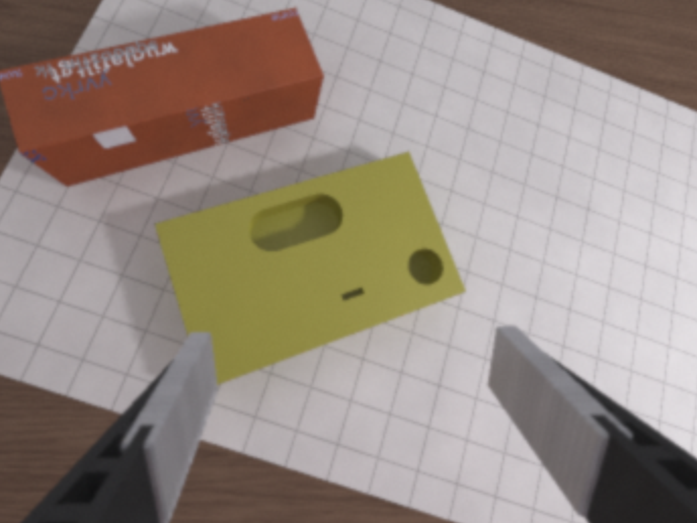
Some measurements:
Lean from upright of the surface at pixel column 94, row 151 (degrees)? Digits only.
0
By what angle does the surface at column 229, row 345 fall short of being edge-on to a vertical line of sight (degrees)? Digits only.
90
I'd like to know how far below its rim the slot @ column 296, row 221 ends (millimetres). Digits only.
18
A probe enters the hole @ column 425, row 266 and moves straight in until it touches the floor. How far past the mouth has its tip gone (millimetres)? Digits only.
17
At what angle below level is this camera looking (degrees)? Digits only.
74
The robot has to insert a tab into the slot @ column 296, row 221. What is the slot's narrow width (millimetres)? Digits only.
29
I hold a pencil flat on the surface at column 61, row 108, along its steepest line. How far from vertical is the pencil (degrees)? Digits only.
90
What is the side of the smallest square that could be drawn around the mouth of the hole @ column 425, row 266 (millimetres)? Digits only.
25
